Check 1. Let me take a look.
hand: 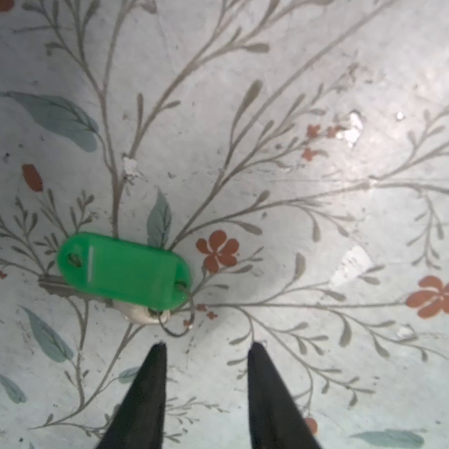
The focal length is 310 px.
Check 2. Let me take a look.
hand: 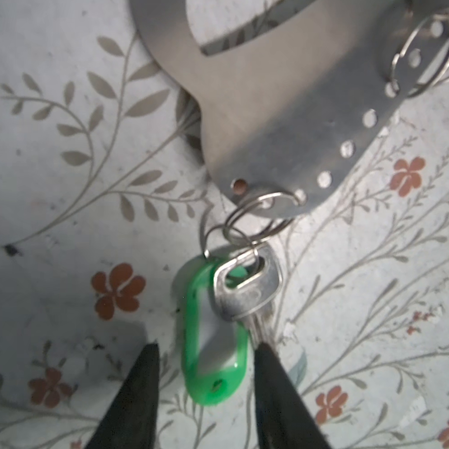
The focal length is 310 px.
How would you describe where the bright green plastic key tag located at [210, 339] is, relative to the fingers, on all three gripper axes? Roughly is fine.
Right 2 millimetres, up 2 millimetres and forward 7 millimetres
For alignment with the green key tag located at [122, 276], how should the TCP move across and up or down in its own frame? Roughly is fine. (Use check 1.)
Left 28 millimetres and up 12 millimetres
